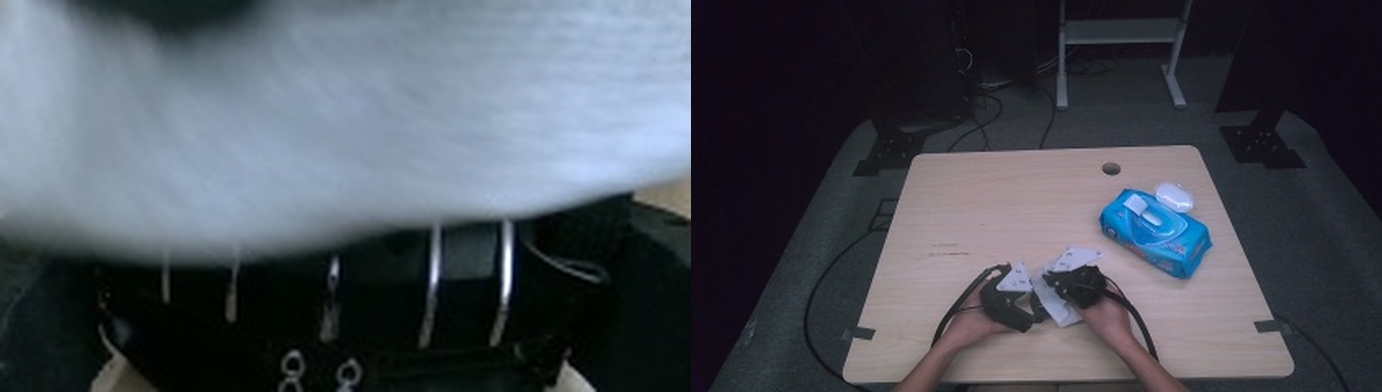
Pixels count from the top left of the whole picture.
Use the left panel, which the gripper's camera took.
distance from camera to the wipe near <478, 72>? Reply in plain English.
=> The range from the camera to the wipe near <478, 72> is 6.7 cm.
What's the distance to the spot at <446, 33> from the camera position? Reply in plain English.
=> The estimated depth of the spot at <446, 33> from the camera is 6.8 cm.
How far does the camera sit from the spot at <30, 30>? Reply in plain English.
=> The spot at <30, 30> is at a depth of 7.3 cm.
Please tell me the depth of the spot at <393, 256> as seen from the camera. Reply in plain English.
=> From the lens, the spot at <393, 256> is about 8.2 cm away.
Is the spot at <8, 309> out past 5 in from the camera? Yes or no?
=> no
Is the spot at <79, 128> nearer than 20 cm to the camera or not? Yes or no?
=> yes
